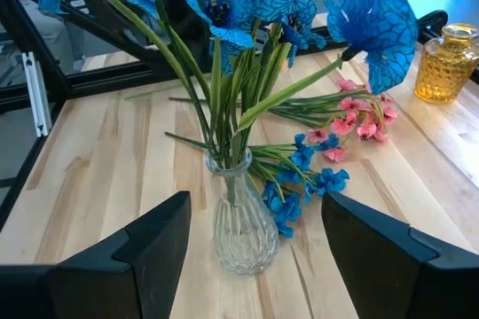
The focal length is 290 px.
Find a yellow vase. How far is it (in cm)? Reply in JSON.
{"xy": [453, 52], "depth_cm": 39.5}
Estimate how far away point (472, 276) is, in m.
0.048
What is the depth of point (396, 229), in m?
0.073
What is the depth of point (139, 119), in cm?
51.3
